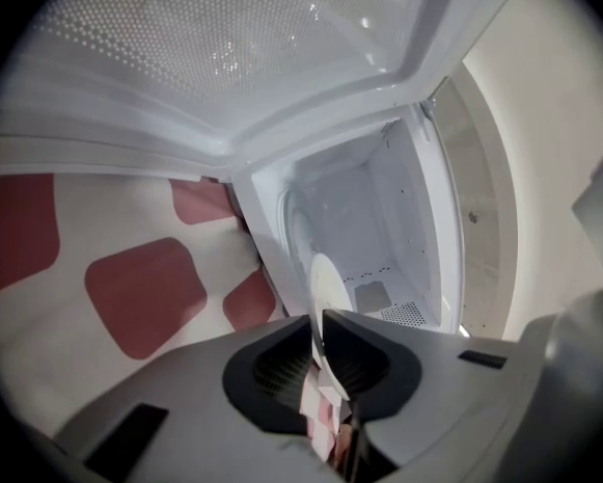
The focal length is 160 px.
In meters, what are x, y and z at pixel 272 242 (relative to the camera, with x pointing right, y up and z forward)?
(-0.034, -0.001, 0.182)

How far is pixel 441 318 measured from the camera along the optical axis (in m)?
0.164

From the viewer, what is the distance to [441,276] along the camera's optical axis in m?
0.151

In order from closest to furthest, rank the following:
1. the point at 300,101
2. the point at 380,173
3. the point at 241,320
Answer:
the point at 300,101 → the point at 241,320 → the point at 380,173

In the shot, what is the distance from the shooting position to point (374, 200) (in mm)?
370

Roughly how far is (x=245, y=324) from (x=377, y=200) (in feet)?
1.238

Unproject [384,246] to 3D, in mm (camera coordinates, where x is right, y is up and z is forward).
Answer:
(225, -15, 393)

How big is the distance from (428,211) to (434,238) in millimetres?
33

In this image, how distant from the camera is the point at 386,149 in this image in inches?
7.71

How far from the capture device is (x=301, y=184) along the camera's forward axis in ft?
1.194

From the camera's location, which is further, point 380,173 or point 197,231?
point 380,173

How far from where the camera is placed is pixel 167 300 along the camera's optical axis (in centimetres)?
9.0

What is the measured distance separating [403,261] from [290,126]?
0.357 meters

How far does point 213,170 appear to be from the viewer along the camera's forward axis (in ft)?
0.430

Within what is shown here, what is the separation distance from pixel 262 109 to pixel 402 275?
396 millimetres

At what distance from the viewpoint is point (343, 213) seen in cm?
39.9

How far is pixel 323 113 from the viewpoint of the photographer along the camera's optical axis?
10.5cm

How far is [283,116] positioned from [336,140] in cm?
7.2

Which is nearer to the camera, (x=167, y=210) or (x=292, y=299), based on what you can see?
(x=167, y=210)

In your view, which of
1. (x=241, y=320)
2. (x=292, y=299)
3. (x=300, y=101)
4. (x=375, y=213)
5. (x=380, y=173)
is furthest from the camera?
(x=375, y=213)

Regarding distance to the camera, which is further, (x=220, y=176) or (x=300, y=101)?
(x=220, y=176)

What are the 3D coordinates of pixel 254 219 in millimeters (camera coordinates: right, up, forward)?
(-54, 25, 177)

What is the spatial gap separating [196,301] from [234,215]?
0.356 ft
